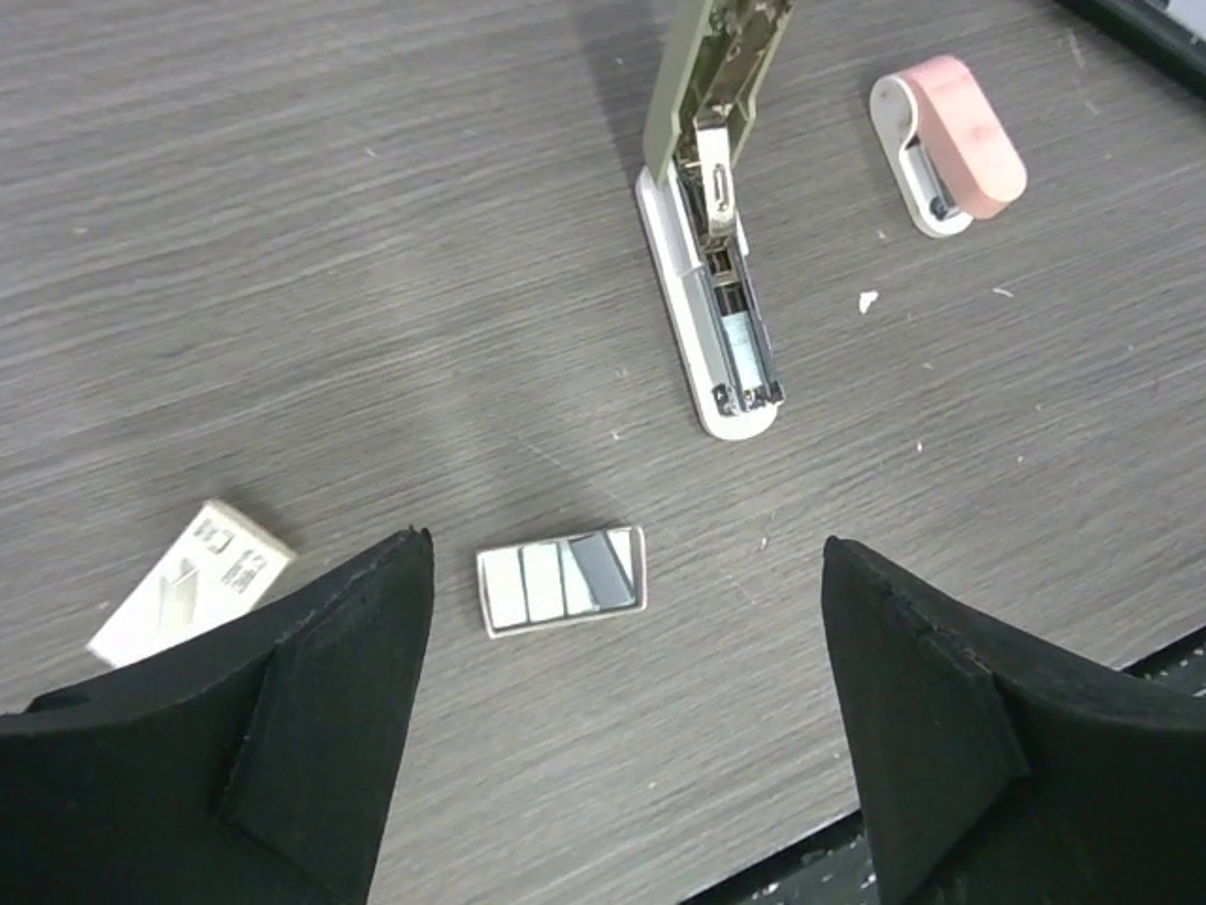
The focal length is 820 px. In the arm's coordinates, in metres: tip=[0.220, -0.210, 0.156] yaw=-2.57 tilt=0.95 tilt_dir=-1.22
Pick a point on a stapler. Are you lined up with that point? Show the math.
Stapler: at (958, 168)
Where the gripper would land, going straight down: (514, 525)
Gap right in the picture: about 0.155 m
Gap up in the picture: about 0.130 m
Picture right, in the arm's axes = (cos(yaw), sin(yaw)) = (cos(-2.57), sin(-2.57)) = (-0.841, -0.541)
Picture up, in the arm's axes = (-sin(yaw), cos(yaw)) = (0.541, -0.841)
Move = gap right * picture right + gap up * picture up = 0.155 * (-0.841, -0.541) + 0.130 * (0.541, -0.841) = (-0.060, -0.193) m
New position = tip + move = (0.220, -0.210) + (-0.060, -0.193) = (0.160, -0.403) m
Length of the move = sqrt((-0.060)^2 + (-0.193)^2) = 0.202 m
Lined up (within 0.02 m)? 0.202 >= 0.02, so no
